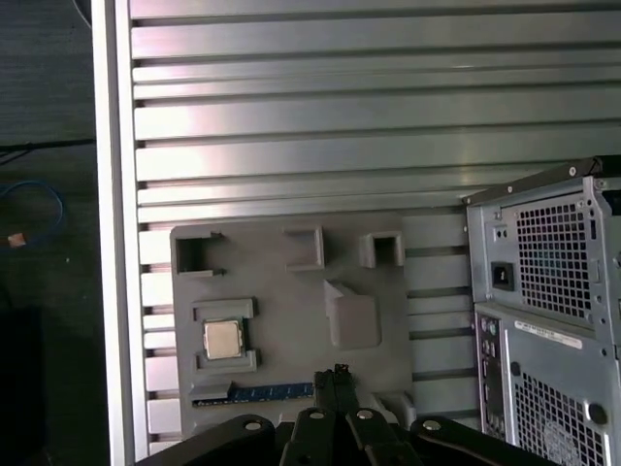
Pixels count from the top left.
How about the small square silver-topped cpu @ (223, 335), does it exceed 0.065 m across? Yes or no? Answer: No
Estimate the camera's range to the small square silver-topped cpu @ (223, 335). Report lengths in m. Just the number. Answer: 0.344
